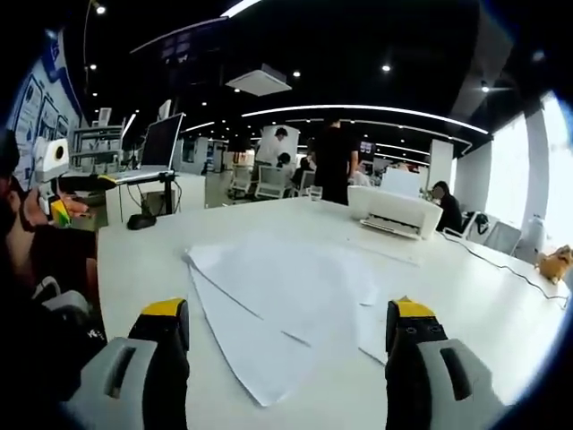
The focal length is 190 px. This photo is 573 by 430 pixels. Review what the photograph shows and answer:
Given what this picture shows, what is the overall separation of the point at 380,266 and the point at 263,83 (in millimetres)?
3474

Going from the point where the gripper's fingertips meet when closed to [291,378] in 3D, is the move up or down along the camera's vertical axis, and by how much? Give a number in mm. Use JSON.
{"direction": "down", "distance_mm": 102}

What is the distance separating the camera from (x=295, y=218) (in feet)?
2.33

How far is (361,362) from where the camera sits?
153 mm

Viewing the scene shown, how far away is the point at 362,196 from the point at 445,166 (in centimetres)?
532.6

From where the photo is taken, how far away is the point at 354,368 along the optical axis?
146 mm

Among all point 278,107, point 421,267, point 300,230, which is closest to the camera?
point 421,267

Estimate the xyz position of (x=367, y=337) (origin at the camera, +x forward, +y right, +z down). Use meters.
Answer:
(0.191, 0.104, 0.154)

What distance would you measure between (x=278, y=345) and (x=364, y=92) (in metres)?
4.24

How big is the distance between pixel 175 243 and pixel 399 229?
758 mm

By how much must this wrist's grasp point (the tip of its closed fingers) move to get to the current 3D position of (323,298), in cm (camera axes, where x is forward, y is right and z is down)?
(14.4, 4.6, 7.1)

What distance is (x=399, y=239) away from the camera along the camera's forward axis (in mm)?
586

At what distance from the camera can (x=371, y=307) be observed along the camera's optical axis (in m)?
0.25

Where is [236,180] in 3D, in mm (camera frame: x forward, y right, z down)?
(3760, -1033, -772)

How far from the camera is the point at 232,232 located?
497mm

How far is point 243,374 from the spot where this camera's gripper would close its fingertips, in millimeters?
110

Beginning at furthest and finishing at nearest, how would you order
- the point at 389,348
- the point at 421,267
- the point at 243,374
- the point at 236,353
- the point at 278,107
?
the point at 278,107
the point at 421,267
the point at 236,353
the point at 243,374
the point at 389,348

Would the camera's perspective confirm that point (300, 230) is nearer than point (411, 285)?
No

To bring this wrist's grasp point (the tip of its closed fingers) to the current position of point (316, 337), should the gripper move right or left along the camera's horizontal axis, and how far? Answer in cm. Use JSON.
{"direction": "right", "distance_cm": 2.5}

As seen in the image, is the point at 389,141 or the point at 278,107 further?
the point at 389,141

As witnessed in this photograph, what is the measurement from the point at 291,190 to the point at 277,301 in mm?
2990

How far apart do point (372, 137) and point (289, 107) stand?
2709 millimetres

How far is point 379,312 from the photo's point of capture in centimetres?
23.9

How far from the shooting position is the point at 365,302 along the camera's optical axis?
10.36 inches

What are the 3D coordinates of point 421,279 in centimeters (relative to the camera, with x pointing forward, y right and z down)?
(32.8, 30.1, 13.9)

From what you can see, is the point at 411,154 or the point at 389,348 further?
the point at 411,154

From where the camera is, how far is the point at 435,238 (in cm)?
64.4
